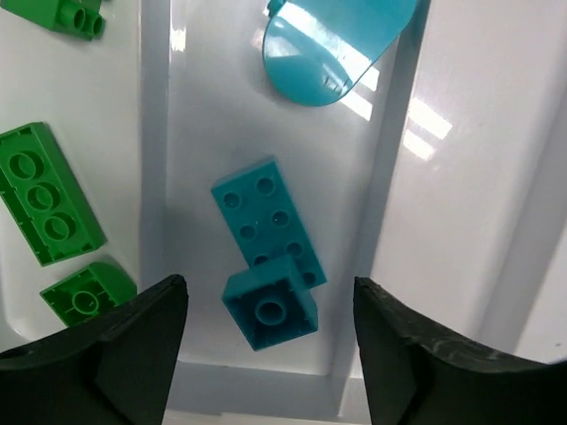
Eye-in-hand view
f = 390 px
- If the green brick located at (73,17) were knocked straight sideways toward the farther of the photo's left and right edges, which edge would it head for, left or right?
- Right
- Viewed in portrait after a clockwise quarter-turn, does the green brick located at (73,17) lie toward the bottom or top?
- Top
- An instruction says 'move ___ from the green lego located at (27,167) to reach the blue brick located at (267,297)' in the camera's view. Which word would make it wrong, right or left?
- Left
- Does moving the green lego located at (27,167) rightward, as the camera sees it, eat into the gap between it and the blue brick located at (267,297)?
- Yes
